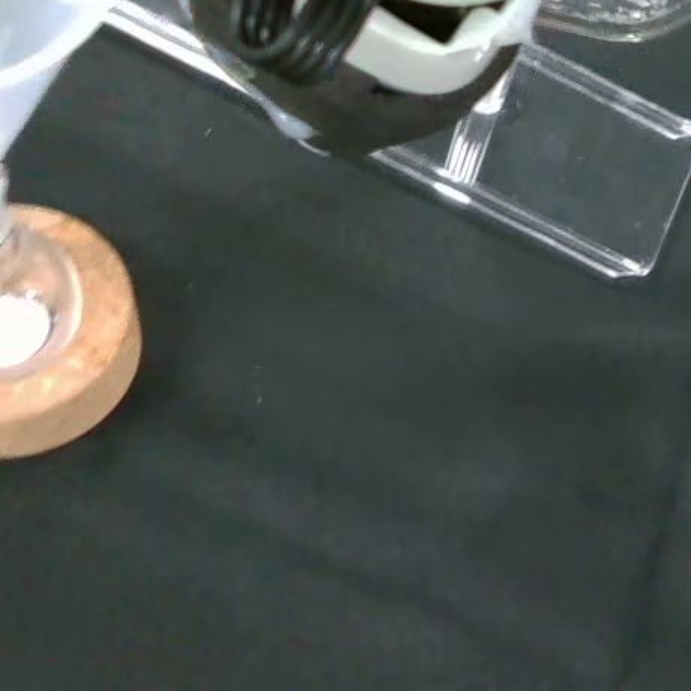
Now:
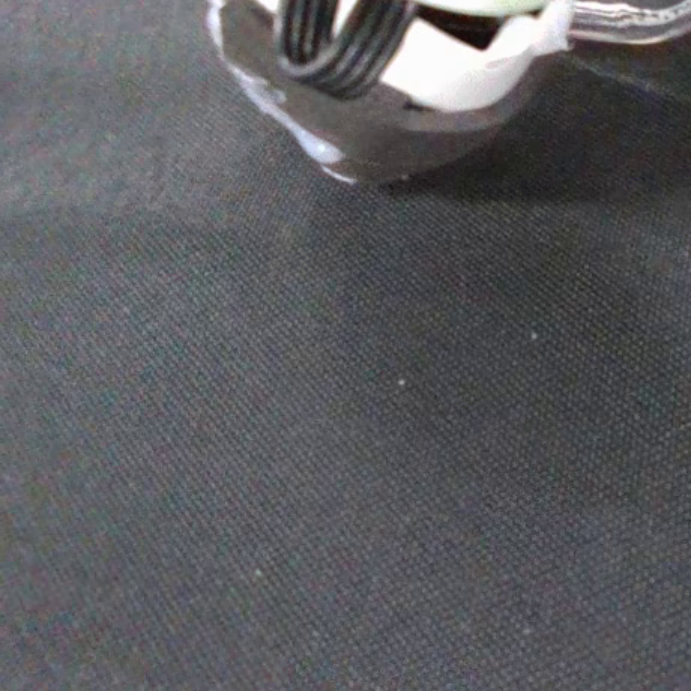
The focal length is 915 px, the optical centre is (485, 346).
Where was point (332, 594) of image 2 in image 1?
out of view
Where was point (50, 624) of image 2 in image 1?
out of view
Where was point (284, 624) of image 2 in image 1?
out of view
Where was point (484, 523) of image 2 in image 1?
out of view
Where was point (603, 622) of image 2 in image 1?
out of view
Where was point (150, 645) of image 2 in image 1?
out of view
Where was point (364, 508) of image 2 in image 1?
out of view
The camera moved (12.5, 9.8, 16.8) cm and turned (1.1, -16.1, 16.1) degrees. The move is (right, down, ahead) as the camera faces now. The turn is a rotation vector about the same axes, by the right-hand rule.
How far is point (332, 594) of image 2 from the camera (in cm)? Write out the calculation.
Same point in image 1: out of view, so can't triangulate
Depth ~ 10.3 cm
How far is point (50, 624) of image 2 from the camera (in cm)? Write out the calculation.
Same point in image 1: out of view, so can't triangulate
Depth ~ 10.6 cm
